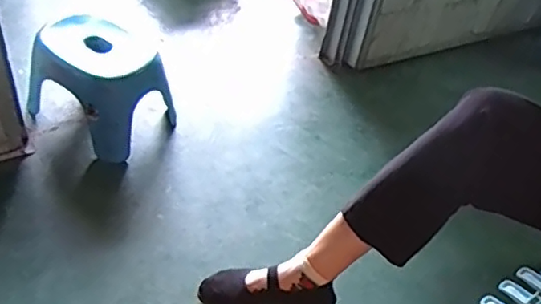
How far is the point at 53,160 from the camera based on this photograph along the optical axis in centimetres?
118.7

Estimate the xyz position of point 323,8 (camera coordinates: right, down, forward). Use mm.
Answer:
(141, -378, 1633)

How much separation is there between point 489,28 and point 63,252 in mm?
1305

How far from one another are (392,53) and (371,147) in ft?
1.117

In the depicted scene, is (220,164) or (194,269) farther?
(220,164)

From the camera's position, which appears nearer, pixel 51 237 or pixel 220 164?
pixel 51 237

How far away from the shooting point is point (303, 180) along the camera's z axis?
126.1cm

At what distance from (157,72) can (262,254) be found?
41.0 centimetres

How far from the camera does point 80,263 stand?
1.069 metres

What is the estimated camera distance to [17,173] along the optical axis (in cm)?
115.3

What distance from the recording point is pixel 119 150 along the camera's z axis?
120.1 cm

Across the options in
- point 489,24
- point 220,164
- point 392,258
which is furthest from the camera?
point 489,24

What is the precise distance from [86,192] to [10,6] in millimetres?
526

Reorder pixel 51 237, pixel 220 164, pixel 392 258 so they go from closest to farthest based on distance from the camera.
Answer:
pixel 392 258 < pixel 51 237 < pixel 220 164

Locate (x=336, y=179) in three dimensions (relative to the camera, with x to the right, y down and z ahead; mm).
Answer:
(141, 62, 1271)

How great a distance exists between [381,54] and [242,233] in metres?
0.664

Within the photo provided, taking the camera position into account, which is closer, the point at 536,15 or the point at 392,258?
the point at 392,258

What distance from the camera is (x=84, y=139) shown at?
1219mm

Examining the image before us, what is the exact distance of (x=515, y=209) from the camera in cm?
93.9

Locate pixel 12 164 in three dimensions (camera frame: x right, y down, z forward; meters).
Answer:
(-0.510, 0.027, 1.162)

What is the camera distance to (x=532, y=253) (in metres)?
1.260

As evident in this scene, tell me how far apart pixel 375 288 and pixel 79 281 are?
549 millimetres

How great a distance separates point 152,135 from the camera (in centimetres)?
127.8
